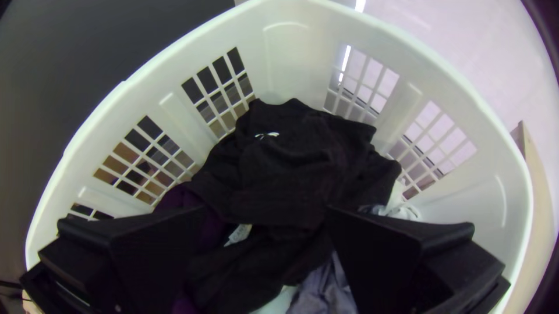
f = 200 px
Estimate how far from the lens the spot at pixel (223, 117) is. 270 millimeters
Estimate how far from the lens the spot at pixel (176, 145) is. 238 millimeters
Estimate how far from the lens the spot at pixel (284, 46) is. 231 millimeters
Estimate how far from the lens the spot at pixel (370, 46) is. 166 millimeters
Estimate how far from the lens the spot at pixel (137, 210) is. 244 millimeters
Estimate how far from the lens the spot at pixel (397, 170) is. 204 millimeters
